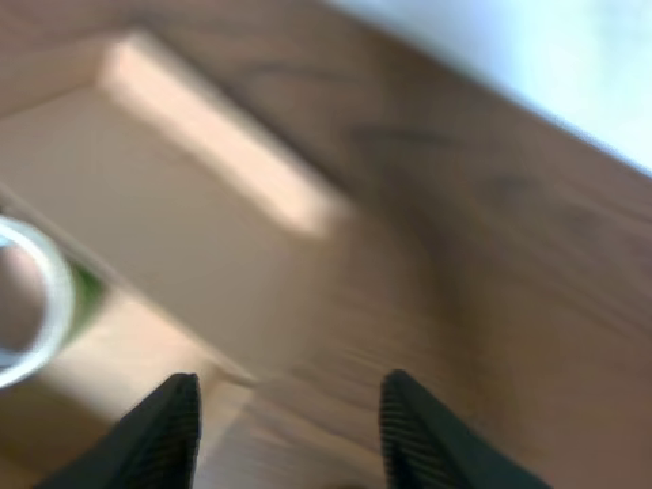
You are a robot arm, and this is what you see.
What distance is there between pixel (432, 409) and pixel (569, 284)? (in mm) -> 414 millimetres
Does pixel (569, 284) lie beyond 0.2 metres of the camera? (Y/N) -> Y.
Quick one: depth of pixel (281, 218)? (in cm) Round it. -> That's 34 centimetres.
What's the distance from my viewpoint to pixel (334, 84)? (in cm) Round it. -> The camera is 38 centimetres from pixel (334, 84).
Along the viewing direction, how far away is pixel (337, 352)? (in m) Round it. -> 0.36 metres.
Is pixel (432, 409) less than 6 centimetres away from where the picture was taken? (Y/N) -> N.
